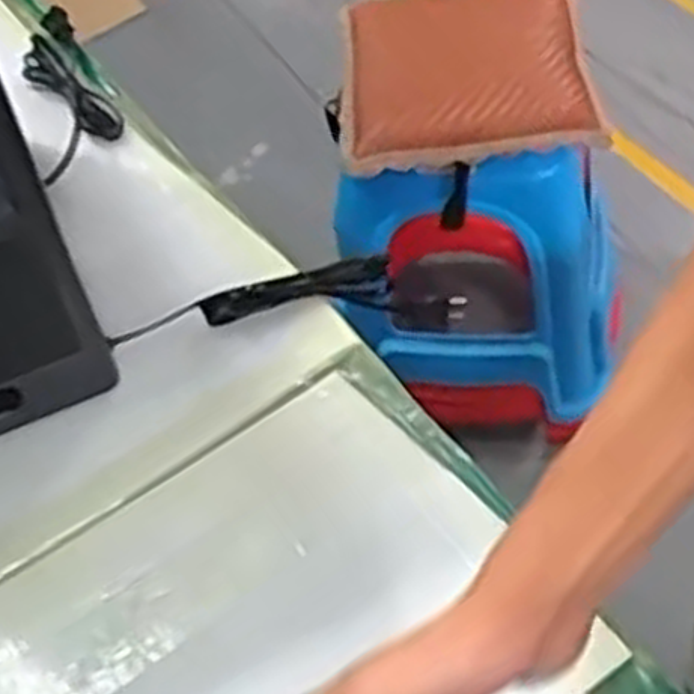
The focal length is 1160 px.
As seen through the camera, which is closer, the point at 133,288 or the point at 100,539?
the point at 100,539

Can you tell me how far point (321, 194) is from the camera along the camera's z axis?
73.64 inches

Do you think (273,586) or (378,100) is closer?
(273,586)

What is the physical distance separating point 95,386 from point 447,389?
761 millimetres

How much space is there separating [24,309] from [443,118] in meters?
0.645

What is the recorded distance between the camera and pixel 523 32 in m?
1.365

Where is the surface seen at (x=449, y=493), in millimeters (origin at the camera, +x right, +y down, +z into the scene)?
(70, 95, 792)

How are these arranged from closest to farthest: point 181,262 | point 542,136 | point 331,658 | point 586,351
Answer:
1. point 331,658
2. point 181,262
3. point 542,136
4. point 586,351

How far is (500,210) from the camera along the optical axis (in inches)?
53.29

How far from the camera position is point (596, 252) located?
4.923 ft

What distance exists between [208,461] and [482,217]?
62.3 centimetres

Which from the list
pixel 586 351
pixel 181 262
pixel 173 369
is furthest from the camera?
pixel 586 351

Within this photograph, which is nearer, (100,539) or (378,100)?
(100,539)

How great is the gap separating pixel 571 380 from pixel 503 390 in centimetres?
9.4

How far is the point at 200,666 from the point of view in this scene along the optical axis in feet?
2.475

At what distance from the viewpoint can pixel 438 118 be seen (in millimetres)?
1299

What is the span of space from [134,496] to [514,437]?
35.40 inches

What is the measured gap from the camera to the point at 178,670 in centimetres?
75.3

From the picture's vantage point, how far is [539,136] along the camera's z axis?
1261 mm

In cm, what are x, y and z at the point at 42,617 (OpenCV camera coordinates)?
(-17.9, 16.0, 78.1)

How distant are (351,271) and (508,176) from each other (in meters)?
0.464

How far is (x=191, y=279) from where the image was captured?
96.6cm

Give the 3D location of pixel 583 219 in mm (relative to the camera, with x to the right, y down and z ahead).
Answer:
(300, -162, 1453)
